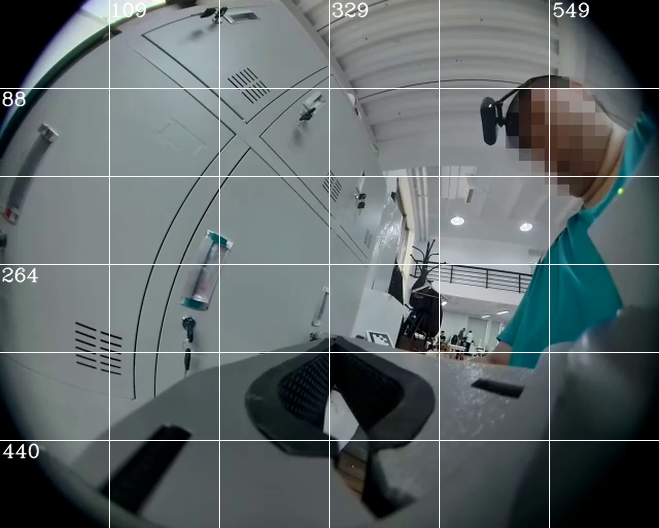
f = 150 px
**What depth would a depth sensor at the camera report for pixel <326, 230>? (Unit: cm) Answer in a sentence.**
By my estimate, pixel <326, 230> is 38.9 cm from the camera.

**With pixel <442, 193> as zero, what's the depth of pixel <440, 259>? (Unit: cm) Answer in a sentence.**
Relative to the camera, pixel <440, 259> is deeper than pixel <442, 193> by 133.6 cm.

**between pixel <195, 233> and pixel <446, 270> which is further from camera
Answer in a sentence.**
As for pixel <195, 233> and pixel <446, 270>, the farther away is pixel <446, 270>.

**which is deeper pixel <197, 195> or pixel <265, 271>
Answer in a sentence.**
As for pixel <197, 195> and pixel <265, 271>, the farther away is pixel <265, 271>.

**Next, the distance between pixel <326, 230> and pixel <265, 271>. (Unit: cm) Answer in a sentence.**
The actual distance between pixel <326, 230> and pixel <265, 271> is close to 19.3 cm.

